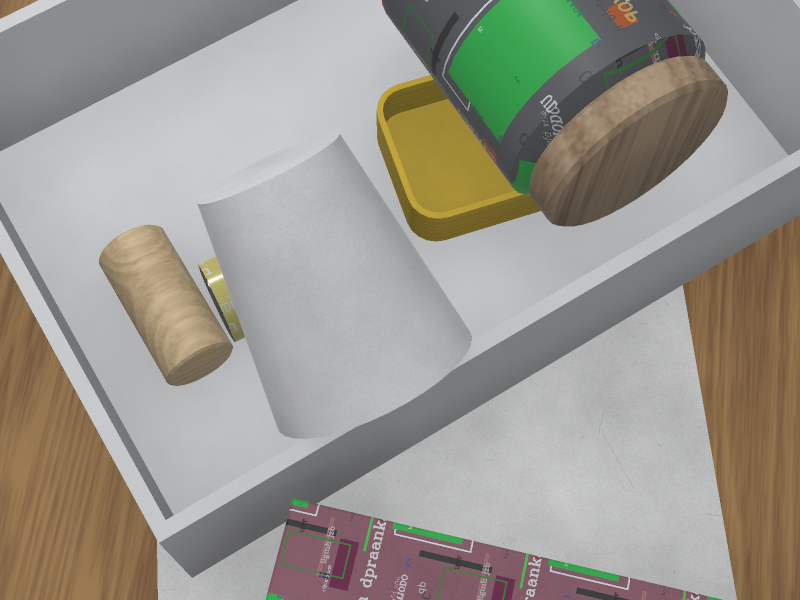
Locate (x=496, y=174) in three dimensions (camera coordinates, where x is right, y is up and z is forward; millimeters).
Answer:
(40, 52, 524)

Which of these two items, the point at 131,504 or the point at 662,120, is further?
the point at 131,504

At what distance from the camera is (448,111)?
0.534 m

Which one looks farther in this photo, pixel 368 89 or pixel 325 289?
pixel 368 89

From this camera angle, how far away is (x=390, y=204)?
52.2 centimetres

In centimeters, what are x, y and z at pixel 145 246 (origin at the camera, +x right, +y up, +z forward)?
(-9.7, 2.0, 48.5)

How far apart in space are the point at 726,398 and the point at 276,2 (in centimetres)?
25.1

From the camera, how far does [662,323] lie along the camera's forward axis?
0.509m

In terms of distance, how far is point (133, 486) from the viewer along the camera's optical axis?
0.407 m

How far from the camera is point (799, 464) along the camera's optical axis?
0.489 meters

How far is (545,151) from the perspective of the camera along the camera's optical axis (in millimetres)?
439

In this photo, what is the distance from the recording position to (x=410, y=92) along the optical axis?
0.521 m

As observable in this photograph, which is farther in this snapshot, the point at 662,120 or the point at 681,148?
the point at 681,148

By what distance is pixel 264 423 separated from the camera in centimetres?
48.9

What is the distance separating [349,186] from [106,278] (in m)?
0.151

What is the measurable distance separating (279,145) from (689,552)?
231mm

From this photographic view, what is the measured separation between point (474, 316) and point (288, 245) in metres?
0.131
